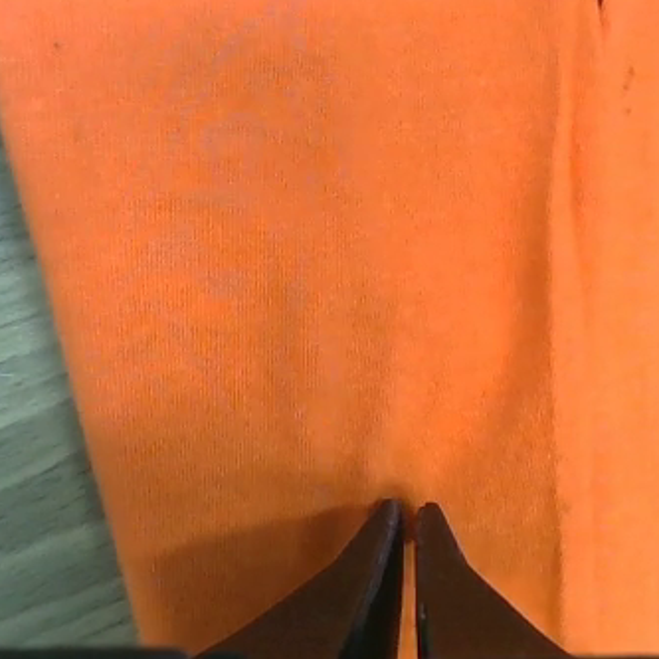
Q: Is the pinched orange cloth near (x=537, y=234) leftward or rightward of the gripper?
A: right
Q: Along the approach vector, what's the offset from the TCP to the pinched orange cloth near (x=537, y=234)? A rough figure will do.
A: around 0.05 meters
